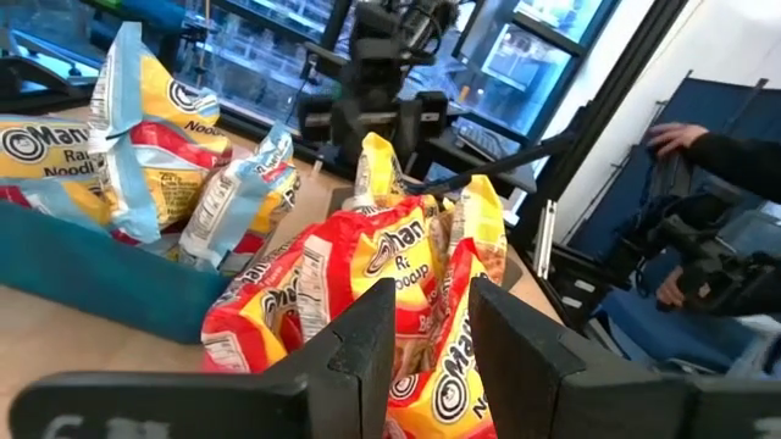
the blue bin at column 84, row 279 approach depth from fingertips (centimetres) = 11.5
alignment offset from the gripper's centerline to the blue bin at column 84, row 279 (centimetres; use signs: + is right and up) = -19.9, -5.8
